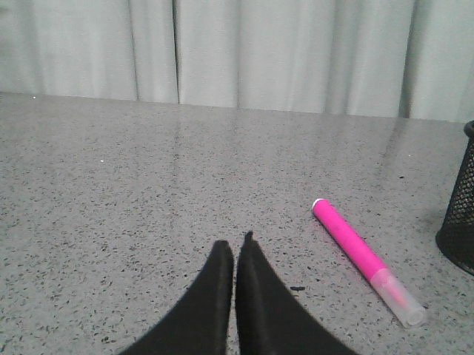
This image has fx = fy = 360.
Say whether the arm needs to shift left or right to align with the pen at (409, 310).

Right for the pen at (409, 310).

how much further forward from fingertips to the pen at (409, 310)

I'd say 6.8 cm.

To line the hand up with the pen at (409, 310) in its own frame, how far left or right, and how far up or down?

It's 9.9 cm to the right and 8.1 cm down.

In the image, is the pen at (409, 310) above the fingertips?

No.

